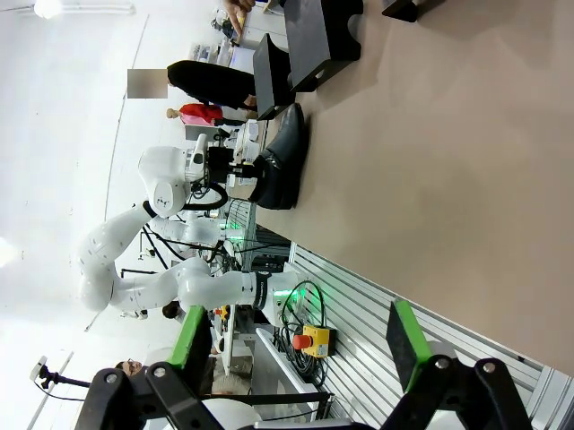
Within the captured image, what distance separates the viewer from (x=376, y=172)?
47.1cm

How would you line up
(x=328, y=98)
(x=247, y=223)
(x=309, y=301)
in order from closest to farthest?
(x=328, y=98) < (x=309, y=301) < (x=247, y=223)

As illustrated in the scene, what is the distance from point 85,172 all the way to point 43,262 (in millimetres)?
1576

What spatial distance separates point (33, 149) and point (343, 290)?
17.219ft

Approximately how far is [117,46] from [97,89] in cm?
84.9

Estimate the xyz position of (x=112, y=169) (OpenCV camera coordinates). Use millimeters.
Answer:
(-2754, -812, 4557)

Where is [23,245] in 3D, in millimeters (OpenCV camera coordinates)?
(-4092, 367, 3838)

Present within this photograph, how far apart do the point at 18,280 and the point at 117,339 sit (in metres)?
2.017

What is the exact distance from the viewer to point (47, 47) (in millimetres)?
3760

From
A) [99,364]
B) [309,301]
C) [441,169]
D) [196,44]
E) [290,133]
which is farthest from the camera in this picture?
[196,44]

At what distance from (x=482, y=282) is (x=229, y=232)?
2186 millimetres

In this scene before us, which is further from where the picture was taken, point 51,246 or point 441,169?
point 51,246

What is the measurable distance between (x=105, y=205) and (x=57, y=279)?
4.680 feet

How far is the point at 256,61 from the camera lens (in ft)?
3.317

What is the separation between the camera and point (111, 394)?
80mm

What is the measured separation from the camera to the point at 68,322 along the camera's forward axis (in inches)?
153.61

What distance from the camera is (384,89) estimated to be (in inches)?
18.36

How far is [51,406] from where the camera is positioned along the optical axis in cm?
221.0

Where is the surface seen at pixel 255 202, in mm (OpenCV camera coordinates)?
(-86, -51, 850)

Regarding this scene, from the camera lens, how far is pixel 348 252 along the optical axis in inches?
20.71

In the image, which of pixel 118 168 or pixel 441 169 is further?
pixel 118 168

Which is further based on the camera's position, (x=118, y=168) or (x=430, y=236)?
(x=118, y=168)

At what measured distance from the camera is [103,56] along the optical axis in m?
4.262
